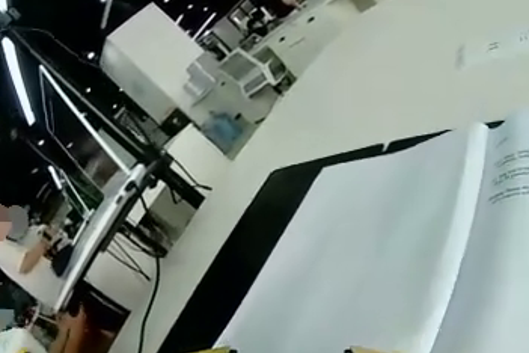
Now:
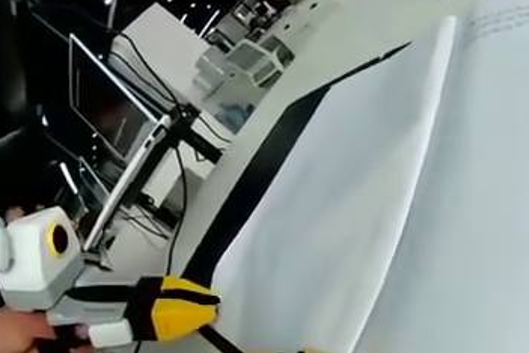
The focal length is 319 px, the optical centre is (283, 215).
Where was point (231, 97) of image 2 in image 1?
[220, 105]
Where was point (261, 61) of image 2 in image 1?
[253, 72]
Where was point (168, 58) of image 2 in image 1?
[158, 63]
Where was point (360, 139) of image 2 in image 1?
[350, 292]
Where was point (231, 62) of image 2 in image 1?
[222, 71]
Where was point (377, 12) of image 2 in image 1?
[382, 62]
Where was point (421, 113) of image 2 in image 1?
[426, 299]
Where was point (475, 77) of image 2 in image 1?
[502, 272]
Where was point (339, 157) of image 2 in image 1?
[324, 306]
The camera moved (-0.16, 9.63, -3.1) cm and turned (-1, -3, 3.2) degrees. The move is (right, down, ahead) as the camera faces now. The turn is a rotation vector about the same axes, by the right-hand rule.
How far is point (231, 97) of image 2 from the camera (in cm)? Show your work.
In image 1: (220, 105)
Lens distortion: too large to triangulate
Depth by eye ≈ 376.8 cm
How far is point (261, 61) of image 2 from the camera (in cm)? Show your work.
In image 1: (253, 72)
Lens distortion: too large to triangulate
Depth by eye ≈ 293.9 cm
